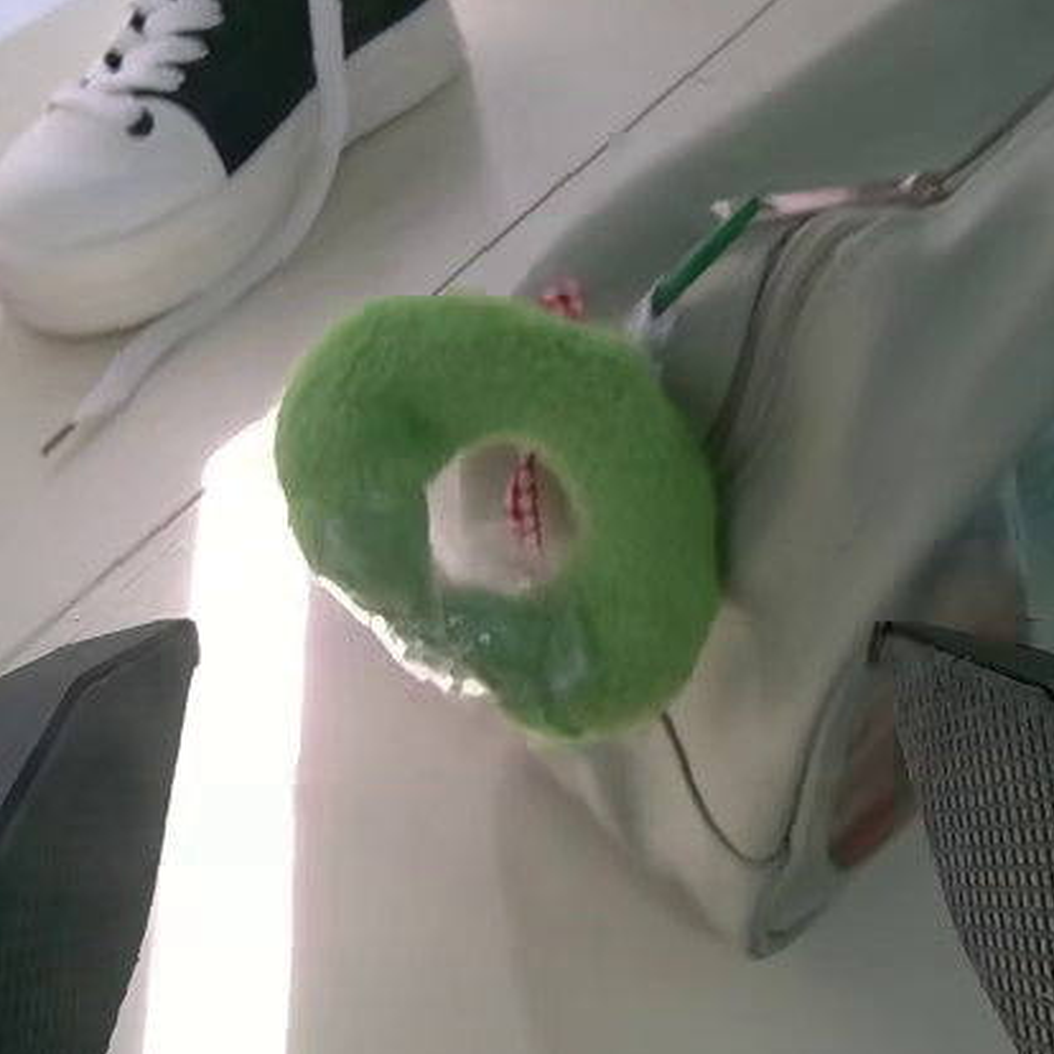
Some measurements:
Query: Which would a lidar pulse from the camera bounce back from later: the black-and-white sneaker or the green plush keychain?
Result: the black-and-white sneaker
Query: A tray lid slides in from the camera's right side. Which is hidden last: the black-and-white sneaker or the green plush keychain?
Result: the black-and-white sneaker
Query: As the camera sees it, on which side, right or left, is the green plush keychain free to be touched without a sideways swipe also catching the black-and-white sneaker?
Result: right
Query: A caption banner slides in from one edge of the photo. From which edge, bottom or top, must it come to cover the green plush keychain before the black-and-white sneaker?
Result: bottom
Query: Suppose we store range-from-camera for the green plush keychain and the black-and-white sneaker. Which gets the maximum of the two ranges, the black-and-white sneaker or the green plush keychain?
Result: the black-and-white sneaker
